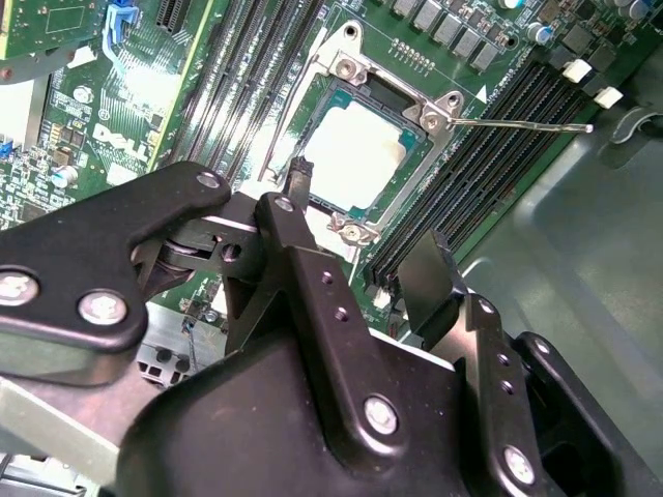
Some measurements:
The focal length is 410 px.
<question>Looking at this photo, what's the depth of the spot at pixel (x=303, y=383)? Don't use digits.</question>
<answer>seven centimetres</answer>
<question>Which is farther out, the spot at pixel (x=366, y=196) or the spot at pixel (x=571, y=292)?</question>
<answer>the spot at pixel (x=366, y=196)</answer>
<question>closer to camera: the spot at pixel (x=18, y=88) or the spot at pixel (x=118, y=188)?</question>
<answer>the spot at pixel (x=118, y=188)</answer>
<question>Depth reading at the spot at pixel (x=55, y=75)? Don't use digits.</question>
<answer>eighteen centimetres</answer>
